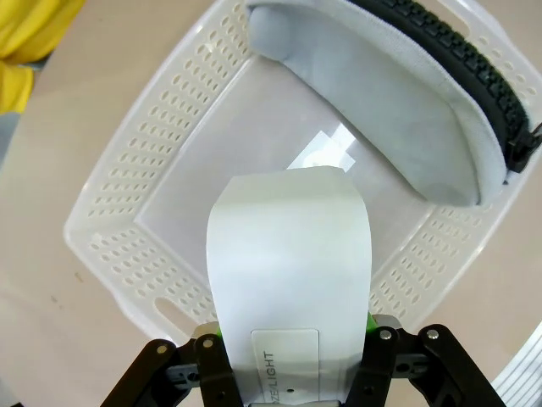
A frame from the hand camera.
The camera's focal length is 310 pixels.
Question: Which is closer to where the photo was taken from, the spot at pixel <444, 248> or the spot at pixel <362, 174>?
Answer: spot at pixel <444, 248>

Question: Which is closer to where the photo was taken from, the spot at pixel <55, 189> or the spot at pixel <362, 189>?
Answer: spot at pixel <362, 189>

Question: Which is closer to where the photo was taken from, the spot at pixel <389, 228> or the spot at pixel <285, 298>?
Answer: spot at pixel <285, 298>

